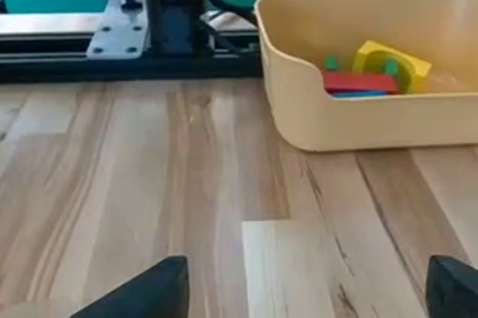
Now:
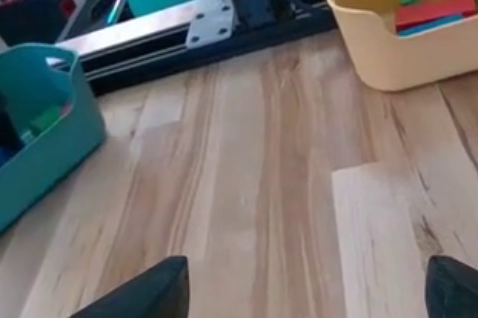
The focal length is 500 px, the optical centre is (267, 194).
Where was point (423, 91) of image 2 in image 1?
[340, 157]
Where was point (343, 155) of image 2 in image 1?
[254, 207]
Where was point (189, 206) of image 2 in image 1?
[67, 234]
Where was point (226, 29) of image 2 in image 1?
[136, 49]
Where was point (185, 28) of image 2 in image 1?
[85, 37]
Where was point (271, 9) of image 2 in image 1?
[191, 41]
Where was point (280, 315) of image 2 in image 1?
out of view
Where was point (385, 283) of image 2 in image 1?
out of view
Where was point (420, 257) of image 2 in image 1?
out of view
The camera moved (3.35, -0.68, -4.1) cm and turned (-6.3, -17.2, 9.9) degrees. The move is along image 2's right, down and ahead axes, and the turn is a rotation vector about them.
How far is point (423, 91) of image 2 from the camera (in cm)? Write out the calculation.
Same point in image 1: (340, 157)
Lens distortion: small
With the camera's turn undone = (340, 157) rotated by (6.3, 17.2, -9.9) degrees = (494, 67)
Parallax in x = 494 − 423 = 71 px
Pixels from centre = 494 − 267 = 227 px
Depth = (focal length × move right − pixels from centre × move ahead) ÷ parallax = (500 × 3.35 − 227 × (-4.1)) ÷ 71 = (1675 − (-930.7)) ÷ 71 = 2605.7 ÷ 71 = 36.7 cm
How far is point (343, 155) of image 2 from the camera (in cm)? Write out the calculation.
Same point in image 1: (254, 207)
Lens distortion: small
With the camera's turn undone = (254, 207) rotated by (6.3, 17.2, -9.9) degrees = (405, 140)
Parallax in x = 405 − 343 = 62 px
Pixels from centre = 405 − 267 = 138 px
Depth = (focal length × move right − pixels from centre × move ahead) ÷ parallax = (500 × 3.35 − 138 × (-4.1)) ÷ 62 = (1675 − (-565.8)) ÷ 62 = 2240.8 ÷ 62 = 36.1 cm
